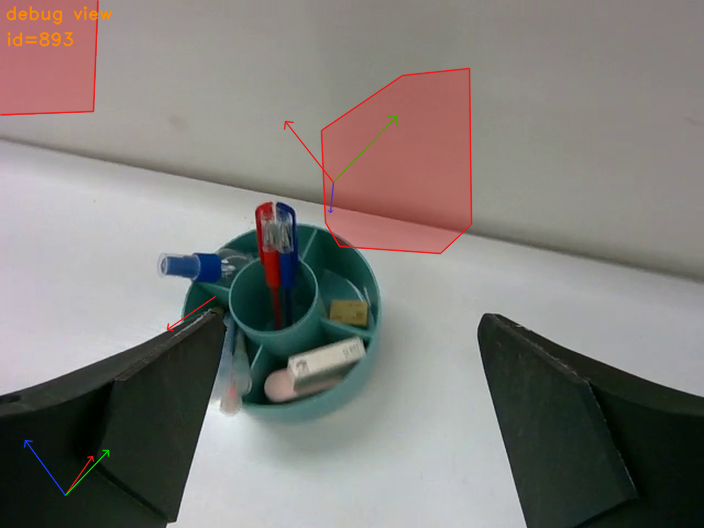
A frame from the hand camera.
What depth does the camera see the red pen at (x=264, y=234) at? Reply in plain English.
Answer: Its depth is about 28.2 cm.
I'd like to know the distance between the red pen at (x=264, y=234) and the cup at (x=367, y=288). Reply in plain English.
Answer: My estimate is 10.8 cm.
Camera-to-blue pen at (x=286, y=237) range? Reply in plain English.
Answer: Estimated at 28.7 cm.
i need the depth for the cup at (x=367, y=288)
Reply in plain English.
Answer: Its depth is about 35.3 cm.
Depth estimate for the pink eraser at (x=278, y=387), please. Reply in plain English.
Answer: Depth: 29.9 cm.
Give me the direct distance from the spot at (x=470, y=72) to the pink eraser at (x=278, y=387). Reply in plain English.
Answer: It's about 25.4 cm.
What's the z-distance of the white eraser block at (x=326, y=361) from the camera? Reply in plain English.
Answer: Estimated at 29.5 cm.
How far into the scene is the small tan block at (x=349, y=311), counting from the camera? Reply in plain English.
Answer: Approximately 35.8 cm.
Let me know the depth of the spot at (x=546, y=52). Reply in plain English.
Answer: The camera is 26.8 cm from the spot at (x=546, y=52).
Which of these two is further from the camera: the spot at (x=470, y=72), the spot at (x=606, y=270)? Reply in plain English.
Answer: The spot at (x=606, y=270), it's more distant.
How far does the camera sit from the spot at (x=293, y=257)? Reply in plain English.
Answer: Around 29.8 cm.
